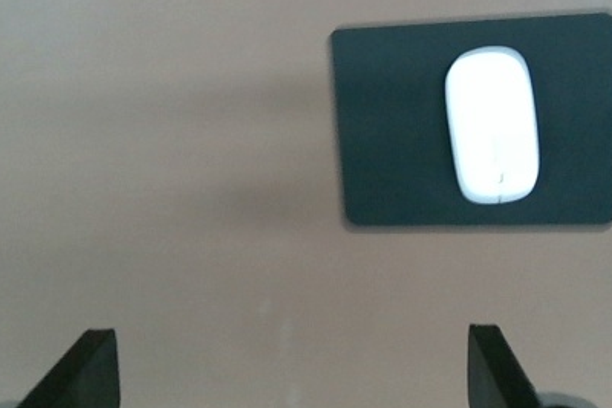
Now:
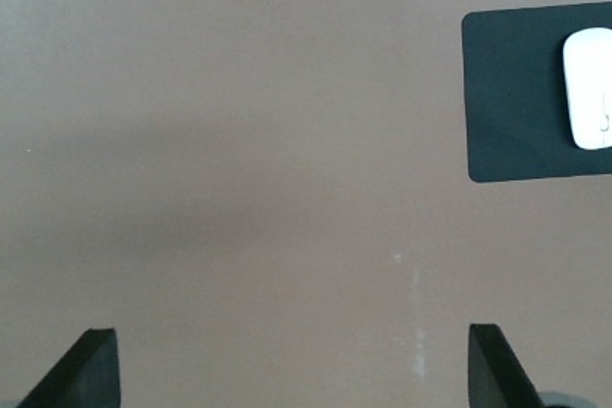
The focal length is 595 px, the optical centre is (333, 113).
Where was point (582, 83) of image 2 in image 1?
[469, 118]
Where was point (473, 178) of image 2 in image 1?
[348, 223]
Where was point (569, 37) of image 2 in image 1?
[458, 60]
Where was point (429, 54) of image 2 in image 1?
[291, 76]
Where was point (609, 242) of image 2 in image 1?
[516, 310]
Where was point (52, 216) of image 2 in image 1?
out of view
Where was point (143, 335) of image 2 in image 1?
[9, 362]
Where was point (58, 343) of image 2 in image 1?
out of view
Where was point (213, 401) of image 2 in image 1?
out of view
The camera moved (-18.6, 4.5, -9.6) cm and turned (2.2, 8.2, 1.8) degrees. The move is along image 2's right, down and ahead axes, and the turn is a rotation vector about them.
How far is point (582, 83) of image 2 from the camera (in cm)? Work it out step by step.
Match in image 1: (469, 118)
Lens distortion: small
With the camera's turn undone = (469, 118) rotated by (-2.2, -8.2, -1.8) degrees = (382, 138)
Disparity in x = 382 - 582 = -200 px
Pixels from centre = 382 - 333 = 49 px
Depth = (focal length · move right - pixels from centre · move ahead) / disparity = (595 · (-18.6) - 49 · (-9.6)) / (-200) = (-11067 - (-470.4)) / (-200) = -10596.6 / (-200) = 53.0 cm
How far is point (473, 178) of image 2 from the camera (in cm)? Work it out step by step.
Match in image 1: (348, 223)
Lens distortion: small
With the camera's turn undone = (348, 223) rotated by (-2.2, -8.2, -1.8) degrees = (266, 248)
Disparity in x = 266 - 473 = -207 px
Pixels from centre = 266 - 333 = -67 px
Depth = (focal length · move right - pixels from centre · move ahead) / disparity = (595 · (-18.6) - (-67) · (-9.6)) / (-207) = (-11067 - 643.2) / (-207) = -11710.2 / (-207) = 56.6 cm
